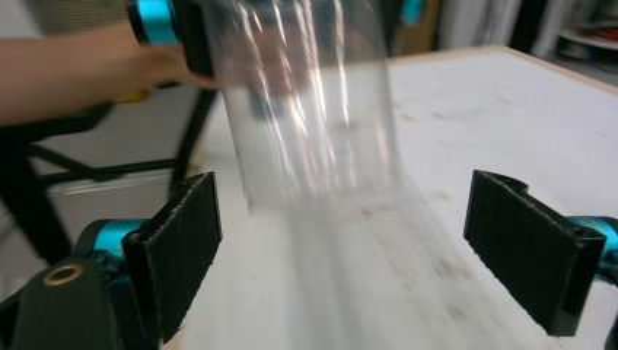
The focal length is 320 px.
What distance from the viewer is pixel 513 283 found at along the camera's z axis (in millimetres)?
78

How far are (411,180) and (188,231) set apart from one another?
0.804 feet

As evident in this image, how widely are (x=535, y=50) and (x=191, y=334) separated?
4.891 feet

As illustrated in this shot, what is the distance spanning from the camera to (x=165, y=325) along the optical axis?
6.7 cm

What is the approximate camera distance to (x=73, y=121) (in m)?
0.356

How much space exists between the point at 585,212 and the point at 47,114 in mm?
500

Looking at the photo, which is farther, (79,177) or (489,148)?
(79,177)

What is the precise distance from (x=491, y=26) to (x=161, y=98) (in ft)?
6.144

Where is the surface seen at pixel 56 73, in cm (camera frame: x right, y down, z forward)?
(-23.6, -9.4, 29.4)

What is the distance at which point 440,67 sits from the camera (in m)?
0.509

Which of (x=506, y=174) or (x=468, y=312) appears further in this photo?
(x=506, y=174)

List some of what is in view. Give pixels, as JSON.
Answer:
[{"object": "cup", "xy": [306, 110]}]

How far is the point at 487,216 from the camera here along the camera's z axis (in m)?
0.088

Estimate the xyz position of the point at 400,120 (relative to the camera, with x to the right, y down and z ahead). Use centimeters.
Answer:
(11.0, -6.5, 38.0)

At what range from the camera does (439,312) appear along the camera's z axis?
0.616 ft

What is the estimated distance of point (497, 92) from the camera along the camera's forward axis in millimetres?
422

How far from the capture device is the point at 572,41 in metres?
2.297

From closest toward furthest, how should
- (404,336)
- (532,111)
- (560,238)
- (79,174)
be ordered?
(560,238) < (404,336) < (532,111) < (79,174)
